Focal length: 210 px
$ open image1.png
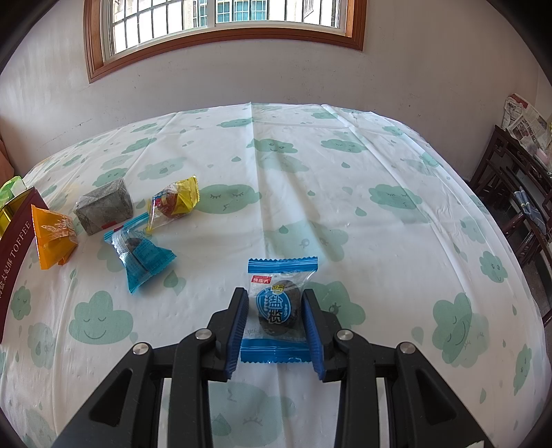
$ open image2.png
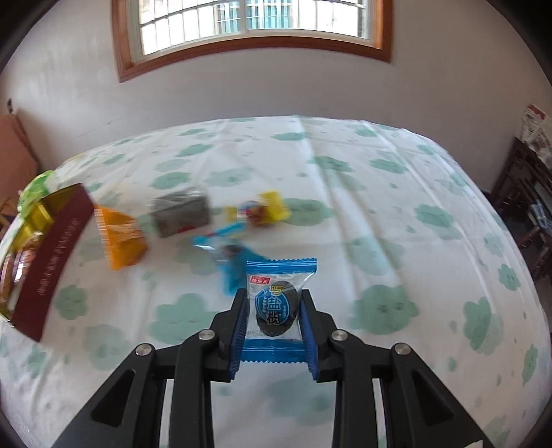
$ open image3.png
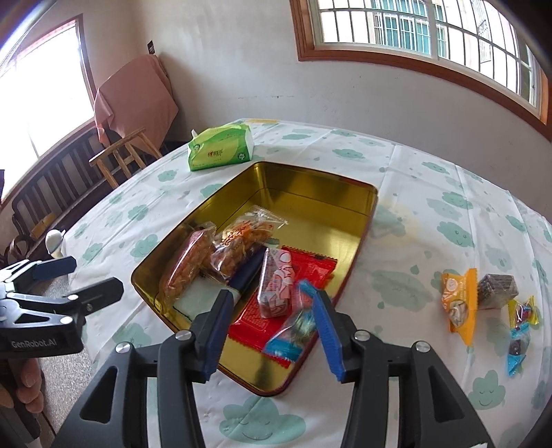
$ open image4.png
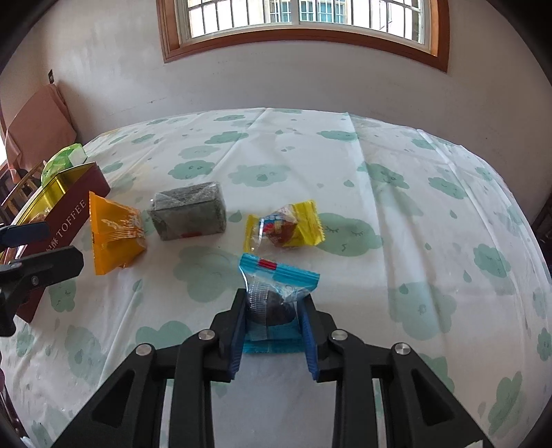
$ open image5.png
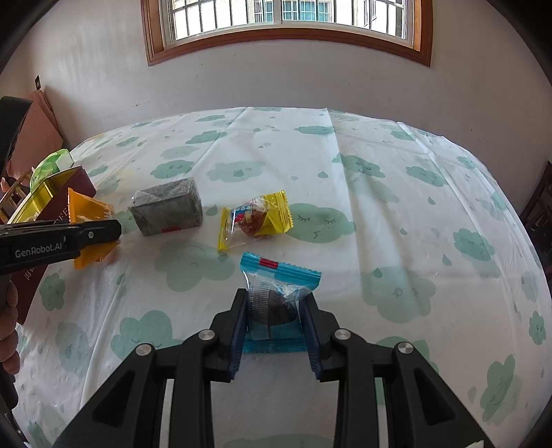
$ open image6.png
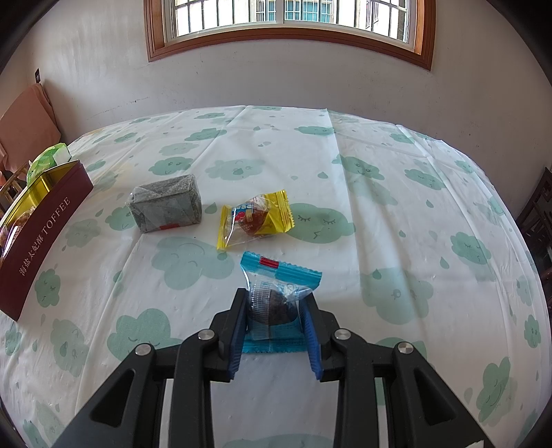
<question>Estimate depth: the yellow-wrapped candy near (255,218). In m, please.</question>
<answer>Approximately 0.148 meters.</answer>
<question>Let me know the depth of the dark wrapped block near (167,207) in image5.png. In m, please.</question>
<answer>Approximately 0.153 meters.</answer>
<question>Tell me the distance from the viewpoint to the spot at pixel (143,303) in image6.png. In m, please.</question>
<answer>Approximately 0.124 meters.</answer>
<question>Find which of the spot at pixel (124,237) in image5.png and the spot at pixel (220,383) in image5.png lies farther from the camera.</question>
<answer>The spot at pixel (124,237) in image5.png.</answer>
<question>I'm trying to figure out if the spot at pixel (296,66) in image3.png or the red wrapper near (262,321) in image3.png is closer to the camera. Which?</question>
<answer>The red wrapper near (262,321) in image3.png.</answer>
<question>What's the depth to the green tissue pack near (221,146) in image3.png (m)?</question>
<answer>Approximately 0.384 meters.</answer>
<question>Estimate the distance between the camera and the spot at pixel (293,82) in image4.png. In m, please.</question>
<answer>Approximately 0.839 meters.</answer>
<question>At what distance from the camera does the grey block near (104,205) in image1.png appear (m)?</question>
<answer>Approximately 0.149 meters.</answer>
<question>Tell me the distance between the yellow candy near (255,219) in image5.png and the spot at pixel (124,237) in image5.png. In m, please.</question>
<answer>Approximately 0.134 meters.</answer>
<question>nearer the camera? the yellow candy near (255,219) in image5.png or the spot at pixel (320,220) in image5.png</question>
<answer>The yellow candy near (255,219) in image5.png.</answer>
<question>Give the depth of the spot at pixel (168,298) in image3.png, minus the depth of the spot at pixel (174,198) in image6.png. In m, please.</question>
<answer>0.032 meters.</answer>
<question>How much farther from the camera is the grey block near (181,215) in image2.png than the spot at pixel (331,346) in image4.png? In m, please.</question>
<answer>0.120 meters.</answer>
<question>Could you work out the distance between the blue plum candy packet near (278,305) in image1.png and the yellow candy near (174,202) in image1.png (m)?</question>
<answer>Approximately 0.120 meters.</answer>
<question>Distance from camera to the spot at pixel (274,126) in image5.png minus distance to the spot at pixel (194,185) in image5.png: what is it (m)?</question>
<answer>Approximately 0.160 meters.</answer>
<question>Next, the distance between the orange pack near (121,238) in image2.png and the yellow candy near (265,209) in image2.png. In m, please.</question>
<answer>Approximately 0.143 meters.</answer>
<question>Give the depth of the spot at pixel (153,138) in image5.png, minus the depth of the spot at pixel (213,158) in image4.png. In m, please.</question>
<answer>0.083 meters.</answer>
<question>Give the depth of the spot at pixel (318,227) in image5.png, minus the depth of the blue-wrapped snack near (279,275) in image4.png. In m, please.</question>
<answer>0.060 meters.</answer>
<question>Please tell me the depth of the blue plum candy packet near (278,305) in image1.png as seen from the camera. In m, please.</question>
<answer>Approximately 0.105 meters.</answer>
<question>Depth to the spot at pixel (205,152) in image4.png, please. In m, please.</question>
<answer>Approximately 0.276 meters.</answer>
